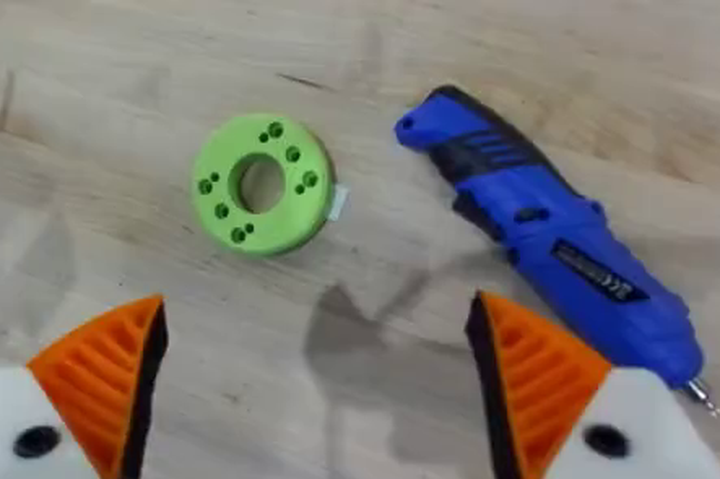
need width of the screwdriver located at (551, 244)
Around 0.050 meters, I'd say.
What is the real-world size of the screwdriver located at (551, 244) at its longest?
Estimated 0.226 meters.
Give me the depth of the screwdriver located at (551, 244).
Its depth is about 0.306 meters.
Depth of the round disc located at (259, 182) from the viewer?
0.389 meters or so.
